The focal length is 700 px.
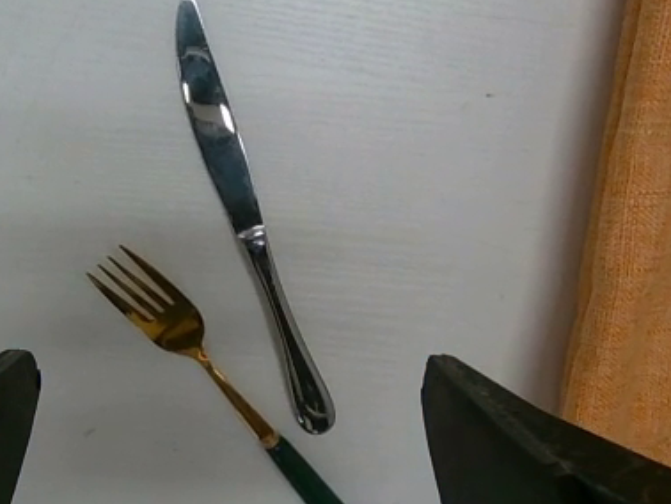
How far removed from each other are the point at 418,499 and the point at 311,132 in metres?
0.180

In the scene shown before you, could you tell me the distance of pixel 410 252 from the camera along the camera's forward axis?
29.9 centimetres

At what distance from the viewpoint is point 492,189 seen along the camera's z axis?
29.8cm

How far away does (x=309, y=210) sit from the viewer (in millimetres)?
285

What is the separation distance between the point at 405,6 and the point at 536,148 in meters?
0.079

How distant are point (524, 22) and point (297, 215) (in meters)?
0.114

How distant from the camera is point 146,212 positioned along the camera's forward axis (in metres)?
0.271

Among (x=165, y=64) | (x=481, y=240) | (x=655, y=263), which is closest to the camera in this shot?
(x=165, y=64)

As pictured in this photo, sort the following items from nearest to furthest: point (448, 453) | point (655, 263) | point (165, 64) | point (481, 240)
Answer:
1. point (448, 453)
2. point (165, 64)
3. point (655, 263)
4. point (481, 240)

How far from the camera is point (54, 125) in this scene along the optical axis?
10.06 inches

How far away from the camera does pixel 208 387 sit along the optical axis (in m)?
0.296

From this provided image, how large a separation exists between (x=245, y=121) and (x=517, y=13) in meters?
0.111

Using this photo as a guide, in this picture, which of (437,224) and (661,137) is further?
(437,224)

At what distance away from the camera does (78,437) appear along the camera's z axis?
29.1 cm

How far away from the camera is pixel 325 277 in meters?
0.294

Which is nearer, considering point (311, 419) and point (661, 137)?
point (661, 137)

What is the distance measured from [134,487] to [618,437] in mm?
215

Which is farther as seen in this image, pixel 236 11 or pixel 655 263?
pixel 655 263

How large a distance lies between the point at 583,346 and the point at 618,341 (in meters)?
0.013

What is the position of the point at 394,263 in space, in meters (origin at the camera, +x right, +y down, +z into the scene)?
(0.024, 0.005, 0.298)

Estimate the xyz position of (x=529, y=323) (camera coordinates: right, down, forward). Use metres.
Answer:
(0.085, 0.032, 0.317)

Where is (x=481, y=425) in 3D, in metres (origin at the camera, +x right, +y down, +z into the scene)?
(0.023, 0.028, 0.112)

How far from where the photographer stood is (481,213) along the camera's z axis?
0.985 ft
